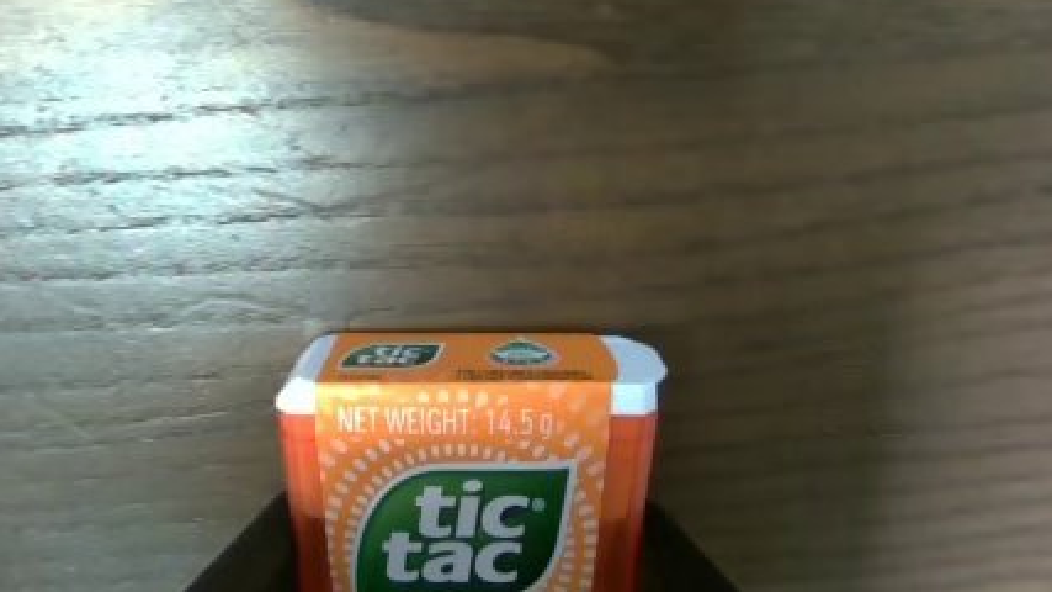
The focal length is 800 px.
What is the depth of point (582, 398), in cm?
7.5
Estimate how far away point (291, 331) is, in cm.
9.4
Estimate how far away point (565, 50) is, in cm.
8.9
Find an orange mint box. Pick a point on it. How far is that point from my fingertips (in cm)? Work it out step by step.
Where the fingertips would meet: at (452, 549), depth: about 9.6 cm
Orange mint box: at (464, 437), depth: about 7.4 cm
Ahead = object depth - fingertip depth = 7.4 - 9.6 = -2.2 cm
Right of the fingertips: about 0.1 cm
Down from the fingertips: about -1.9 cm
Straight-line distance = sqrt(ahead^2 + right^2 + down^2) = sqrt((-2.2)^2 + 0.1^2 + (-1.9)^2) = 2.9 cm
